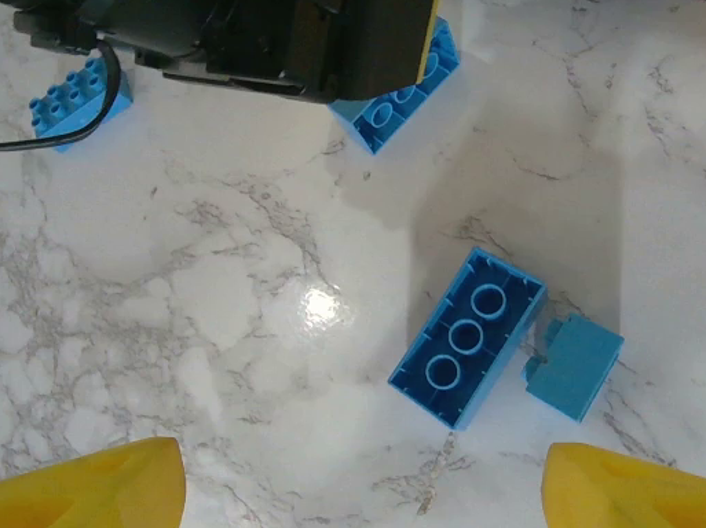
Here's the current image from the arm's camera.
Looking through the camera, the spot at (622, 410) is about 196 mm away.
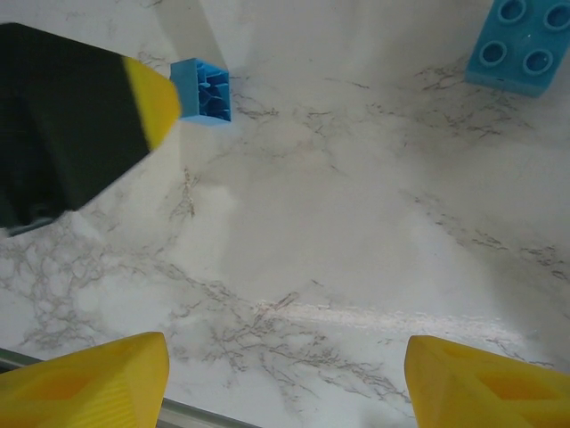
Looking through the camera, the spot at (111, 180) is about 129 mm away.
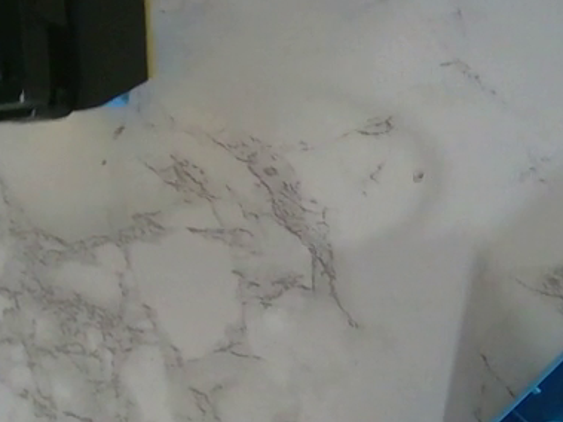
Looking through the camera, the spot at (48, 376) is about 233 mm away.
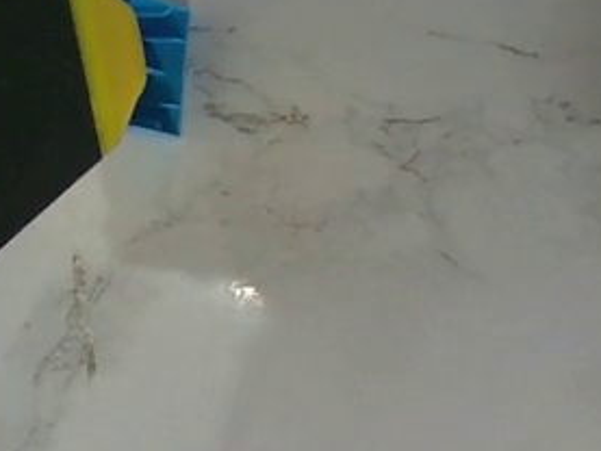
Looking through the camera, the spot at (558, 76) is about 178 mm away.
